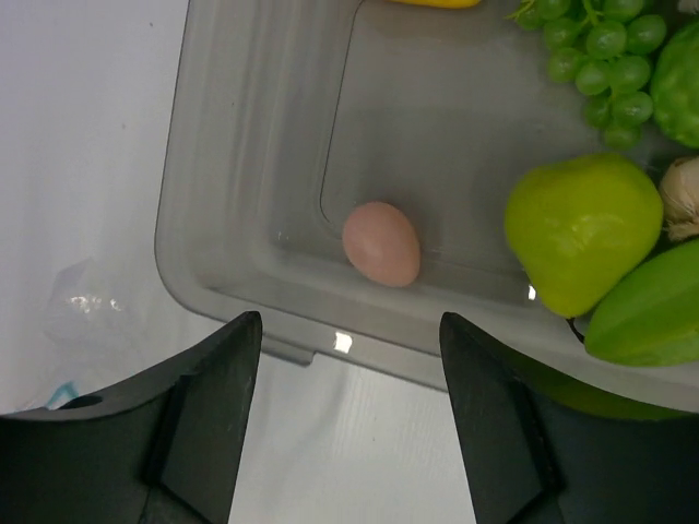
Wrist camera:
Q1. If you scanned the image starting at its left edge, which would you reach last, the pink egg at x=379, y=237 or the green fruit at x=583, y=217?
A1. The green fruit.

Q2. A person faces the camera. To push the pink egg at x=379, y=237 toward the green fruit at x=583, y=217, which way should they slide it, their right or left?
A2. Left.

